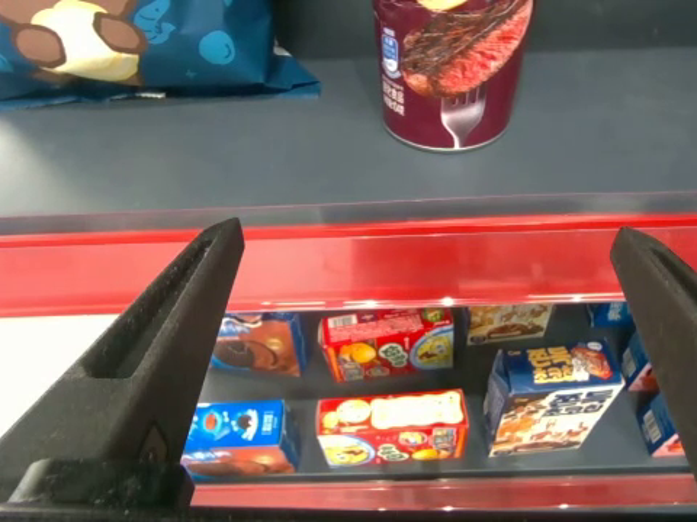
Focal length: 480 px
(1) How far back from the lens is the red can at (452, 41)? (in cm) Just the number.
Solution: 18.5
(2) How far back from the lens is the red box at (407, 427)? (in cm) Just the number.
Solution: 44.9
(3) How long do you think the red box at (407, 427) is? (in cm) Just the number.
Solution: 14.4
